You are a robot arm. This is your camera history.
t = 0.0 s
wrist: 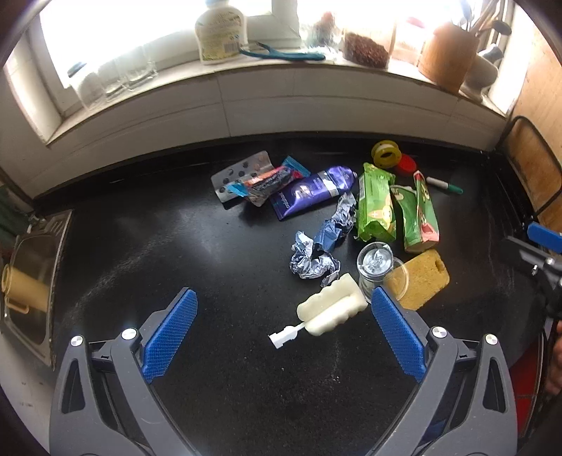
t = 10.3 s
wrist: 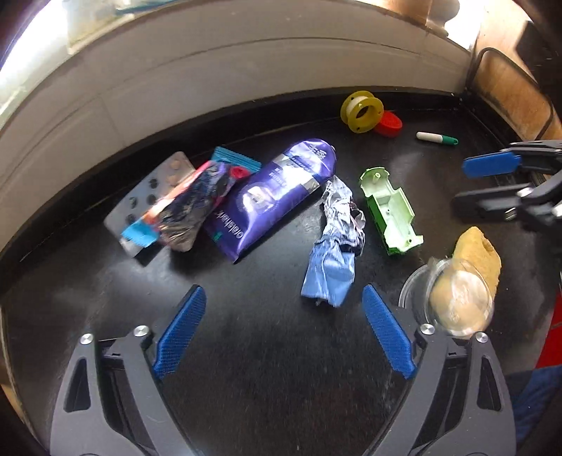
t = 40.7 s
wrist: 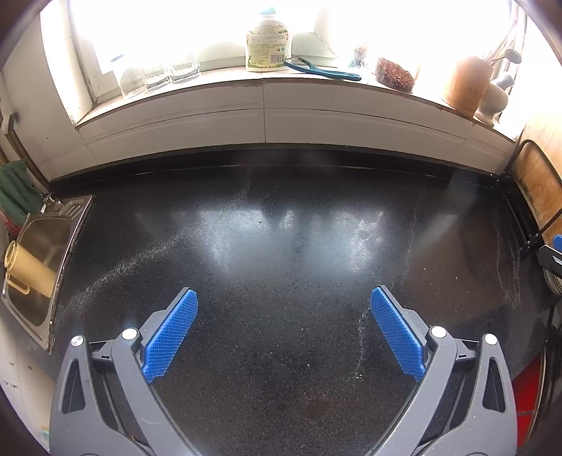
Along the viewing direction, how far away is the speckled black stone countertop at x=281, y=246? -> Roughly 31.5 cm
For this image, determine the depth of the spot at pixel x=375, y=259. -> Roughly 30.2 cm
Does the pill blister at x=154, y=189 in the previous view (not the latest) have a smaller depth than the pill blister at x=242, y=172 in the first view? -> Yes
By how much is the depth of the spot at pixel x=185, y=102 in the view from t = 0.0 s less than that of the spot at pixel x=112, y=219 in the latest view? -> 6.6 cm
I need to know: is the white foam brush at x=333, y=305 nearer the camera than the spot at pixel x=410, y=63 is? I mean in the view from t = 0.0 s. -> Yes
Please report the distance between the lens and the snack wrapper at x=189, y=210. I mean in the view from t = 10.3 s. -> Roughly 14.6 cm
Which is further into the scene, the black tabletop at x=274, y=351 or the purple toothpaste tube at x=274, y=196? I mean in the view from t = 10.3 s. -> The purple toothpaste tube
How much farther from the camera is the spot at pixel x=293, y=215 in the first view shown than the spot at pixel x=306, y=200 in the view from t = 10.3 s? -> 12.8 cm
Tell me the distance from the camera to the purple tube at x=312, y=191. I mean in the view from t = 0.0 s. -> Roughly 32.6 cm
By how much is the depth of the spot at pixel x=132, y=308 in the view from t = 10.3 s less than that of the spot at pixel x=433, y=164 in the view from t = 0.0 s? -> 24.0 cm
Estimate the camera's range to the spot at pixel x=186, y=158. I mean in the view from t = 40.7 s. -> Roughly 39.3 cm
